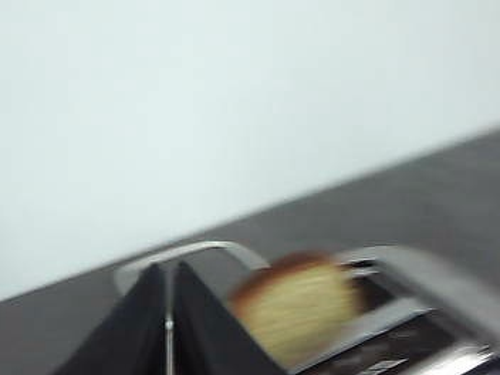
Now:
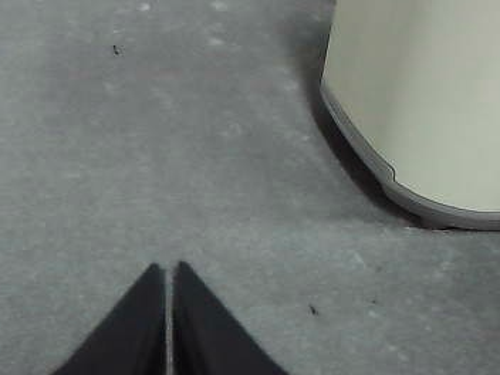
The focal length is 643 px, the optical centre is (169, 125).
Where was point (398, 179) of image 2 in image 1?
out of view
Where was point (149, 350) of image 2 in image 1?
on the gripper
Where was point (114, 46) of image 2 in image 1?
out of view
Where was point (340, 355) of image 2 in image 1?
out of view
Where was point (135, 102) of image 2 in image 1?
out of view
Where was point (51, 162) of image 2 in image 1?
out of view
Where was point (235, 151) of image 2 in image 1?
out of view
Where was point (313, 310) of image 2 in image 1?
out of view
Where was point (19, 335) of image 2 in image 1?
out of view
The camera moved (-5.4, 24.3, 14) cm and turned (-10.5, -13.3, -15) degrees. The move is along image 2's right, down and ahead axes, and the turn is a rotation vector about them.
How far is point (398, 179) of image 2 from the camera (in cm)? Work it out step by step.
In image 1: out of view, so can't triangulate
Depth: about 31.1 cm
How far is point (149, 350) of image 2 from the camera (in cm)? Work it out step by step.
In image 1: it moves with the camera, so can't triangulate
Depth: about 9.5 cm
